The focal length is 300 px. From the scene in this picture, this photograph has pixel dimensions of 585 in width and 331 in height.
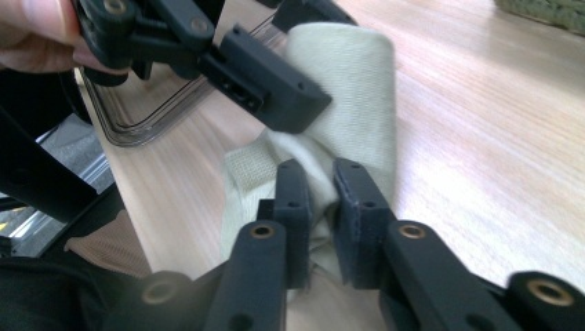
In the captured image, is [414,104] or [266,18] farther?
[266,18]

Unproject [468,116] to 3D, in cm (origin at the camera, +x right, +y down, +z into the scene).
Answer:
(7.2, -1.9, 12.1)

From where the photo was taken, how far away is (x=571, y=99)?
111mm

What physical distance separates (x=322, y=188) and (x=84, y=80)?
233 mm

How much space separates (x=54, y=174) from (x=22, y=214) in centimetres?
119.0

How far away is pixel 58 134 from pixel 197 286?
5.761ft

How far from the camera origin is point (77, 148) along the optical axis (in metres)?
1.31

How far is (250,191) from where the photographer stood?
10.2 cm

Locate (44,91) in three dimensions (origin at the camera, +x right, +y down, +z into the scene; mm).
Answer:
(-1005, -296, 1209)

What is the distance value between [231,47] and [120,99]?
149 millimetres

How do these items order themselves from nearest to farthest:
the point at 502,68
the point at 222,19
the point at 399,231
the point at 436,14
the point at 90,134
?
the point at 399,231 → the point at 502,68 → the point at 436,14 → the point at 222,19 → the point at 90,134

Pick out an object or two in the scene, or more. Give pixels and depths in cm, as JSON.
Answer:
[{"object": "pale green sock", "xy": [352, 104], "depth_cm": 9.4}]

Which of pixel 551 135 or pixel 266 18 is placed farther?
pixel 266 18

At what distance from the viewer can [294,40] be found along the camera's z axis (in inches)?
3.90

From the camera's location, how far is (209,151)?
16.1 cm

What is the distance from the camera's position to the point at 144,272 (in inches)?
9.52

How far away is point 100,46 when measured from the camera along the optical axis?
3.45 inches

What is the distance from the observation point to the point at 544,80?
0.385 feet
